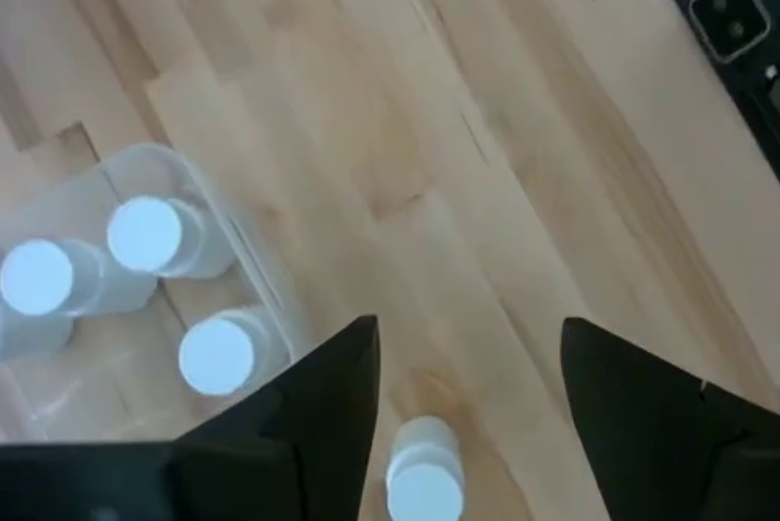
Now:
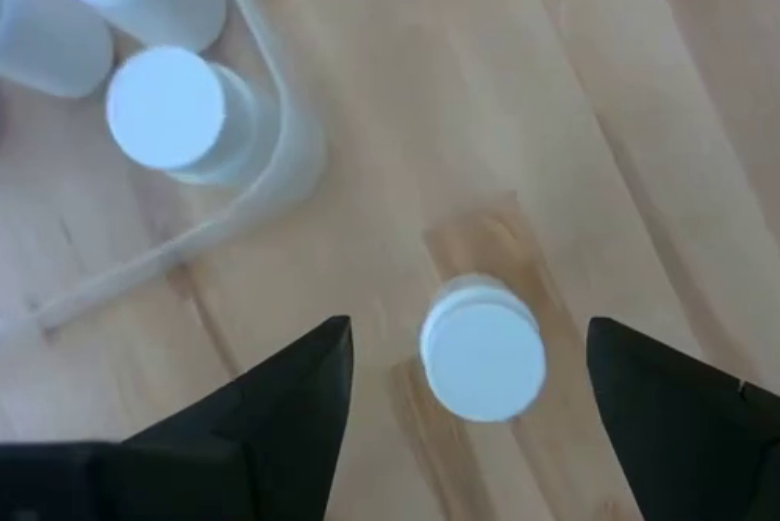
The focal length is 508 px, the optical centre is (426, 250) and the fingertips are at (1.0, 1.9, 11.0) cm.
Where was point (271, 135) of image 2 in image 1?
[278, 347]
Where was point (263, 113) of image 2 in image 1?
[273, 336]
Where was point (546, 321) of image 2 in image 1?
[475, 446]
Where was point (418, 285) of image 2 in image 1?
[383, 427]
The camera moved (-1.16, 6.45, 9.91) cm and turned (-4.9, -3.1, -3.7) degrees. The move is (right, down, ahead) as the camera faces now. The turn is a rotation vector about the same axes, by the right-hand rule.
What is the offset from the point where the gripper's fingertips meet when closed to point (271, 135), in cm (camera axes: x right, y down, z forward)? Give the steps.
In image 1: (278, 347)
Lens distortion: small
Without the rotation = (278, 347) rotated by (4.9, 3.1, 3.7) degrees = (305, 293)
Parallax in y = 293 − 135 = 158 px
Pixels from centre = 293 − 250 = 43 px
Depth = (focal length × move down − pixels from centre × move ahead) ÷ parallax = (508 × 6.45 − 43 × 9.91) ÷ 158 = (3276.6 − 426.13) ÷ 158 = 2850.47 ÷ 158 = 18.0 cm
Right of the camera = (x − centre x) × depth ÷ focal length = (271 − 426) × 18.0 ÷ 508 = -5.5 cm
Down from the camera = (y − centre y) × depth ÷ focal length = (135 − 250) × 18.0 ÷ 508 = -4.1 cm
From the fingertips = (right, down, depth) − fingertips = (-5.5, -4.1, 18.0) − (1.0, 1.9, 11.0) = (-6.5, -6.0, 7.0) cm
Between the fingers? no
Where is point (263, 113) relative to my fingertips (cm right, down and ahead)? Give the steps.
In image 1: (273, 336)
Lens distortion: small
Without the rotation = (273, 336) rotated by (4.9, 3.1, 3.7) degrees = (300, 282)
Parallax in y = 282 − 113 = 169 px
Pixels from centre = 282 − 250 = 32 px
Depth = (focal length × move down − pixels from centre × move ahead) ÷ parallax = (508 × 6.45 − 32 × 9.91) ÷ 169 = (3276.6 − 317.12) ÷ 169 = 2959.48 ÷ 169 = 17.5 cm
Right of the camera = (x − centre x) × depth ÷ focal length = (263 − 426) × 17.5 ÷ 508 = -5.6 cm
Down from the camera = (y − centre y) × depth ÷ focal length = (113 − 250) × 17.5 ÷ 508 = -4.7 cm
From the fingertips = (right, down, depth) − fingertips = (-5.6, -4.7, 17.5) − (1.0, 1.9, 11.0) = (-6.6, -6.6, 6.5) cm
Between the fingers? no
